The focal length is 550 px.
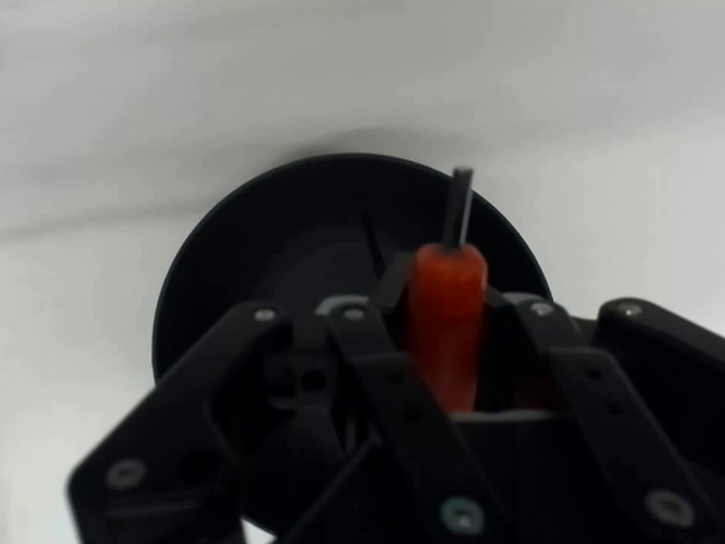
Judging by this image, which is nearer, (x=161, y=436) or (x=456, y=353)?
(x=161, y=436)

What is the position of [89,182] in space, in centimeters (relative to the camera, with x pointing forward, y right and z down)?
(27.9, -14.0, -4.6)

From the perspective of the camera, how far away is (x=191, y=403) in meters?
0.093

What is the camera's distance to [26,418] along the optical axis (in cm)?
29.3

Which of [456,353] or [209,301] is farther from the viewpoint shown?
[209,301]

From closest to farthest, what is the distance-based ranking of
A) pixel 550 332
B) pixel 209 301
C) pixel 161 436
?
pixel 161 436
pixel 550 332
pixel 209 301

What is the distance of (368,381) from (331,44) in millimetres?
213

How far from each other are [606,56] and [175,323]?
0.766 ft

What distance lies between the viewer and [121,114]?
275mm

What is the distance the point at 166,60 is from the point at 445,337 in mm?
213

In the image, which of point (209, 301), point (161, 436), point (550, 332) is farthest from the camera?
point (209, 301)

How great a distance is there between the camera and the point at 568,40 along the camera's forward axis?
0.848 ft

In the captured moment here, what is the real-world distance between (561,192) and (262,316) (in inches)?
7.86

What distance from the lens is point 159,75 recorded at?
27.2 centimetres

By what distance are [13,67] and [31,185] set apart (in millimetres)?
59

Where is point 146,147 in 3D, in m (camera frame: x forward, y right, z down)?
(0.276, -0.110, -0.063)

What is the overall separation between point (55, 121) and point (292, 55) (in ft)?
0.412

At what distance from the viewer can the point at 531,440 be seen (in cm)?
9.1

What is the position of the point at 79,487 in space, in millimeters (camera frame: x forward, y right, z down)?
(76, -40, 30)

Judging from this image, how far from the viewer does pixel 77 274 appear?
28.3cm

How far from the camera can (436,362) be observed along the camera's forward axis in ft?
0.469

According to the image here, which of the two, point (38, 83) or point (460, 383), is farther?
point (38, 83)

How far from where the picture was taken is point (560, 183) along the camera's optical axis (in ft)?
0.899
